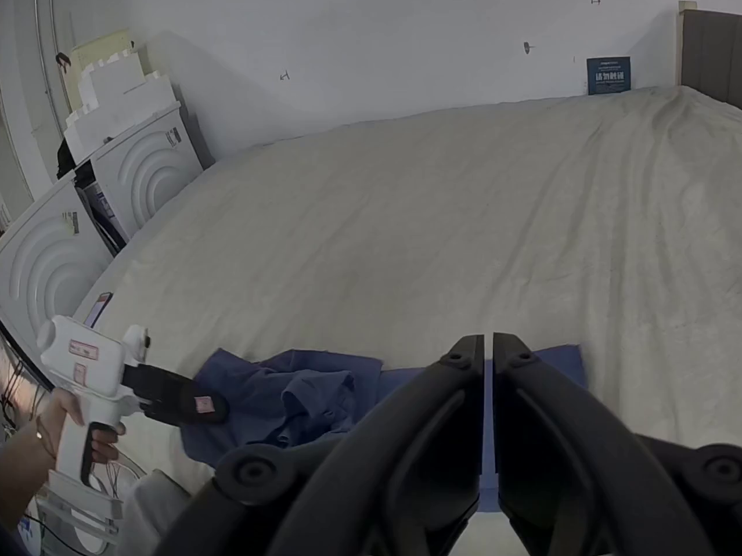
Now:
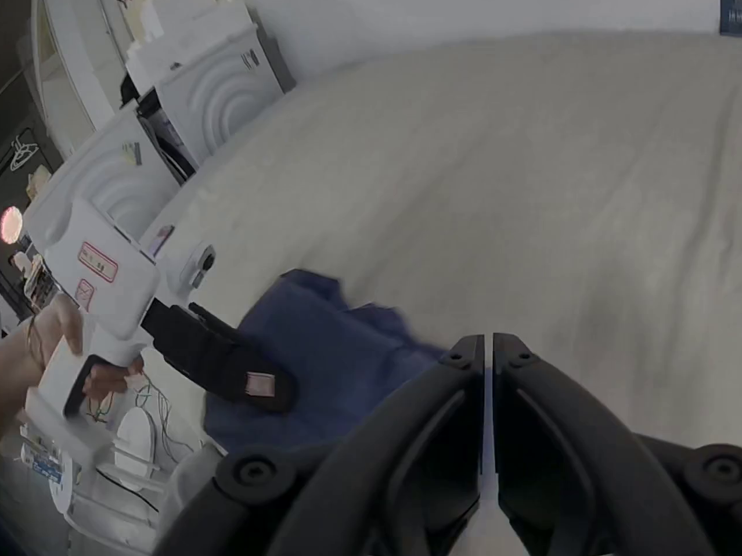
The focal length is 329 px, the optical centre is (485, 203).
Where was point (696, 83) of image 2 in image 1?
[538, 150]
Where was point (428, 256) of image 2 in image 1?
[308, 308]
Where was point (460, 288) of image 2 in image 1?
[328, 328]
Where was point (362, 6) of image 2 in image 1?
[272, 90]
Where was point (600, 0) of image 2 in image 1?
[476, 78]
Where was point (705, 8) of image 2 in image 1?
[573, 73]
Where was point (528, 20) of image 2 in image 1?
[415, 100]
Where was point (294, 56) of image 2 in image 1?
[213, 134]
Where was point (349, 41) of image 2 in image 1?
[261, 122]
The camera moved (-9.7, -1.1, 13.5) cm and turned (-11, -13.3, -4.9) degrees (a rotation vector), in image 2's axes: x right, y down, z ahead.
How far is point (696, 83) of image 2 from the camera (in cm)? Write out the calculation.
Same point in image 1: (538, 150)
Lens distortion: too large to triangulate
Estimated depth ≈ 49.9 cm
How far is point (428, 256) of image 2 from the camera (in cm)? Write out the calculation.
Same point in image 1: (308, 308)
Lens distortion: too large to triangulate
Estimated depth ≈ 34.9 cm
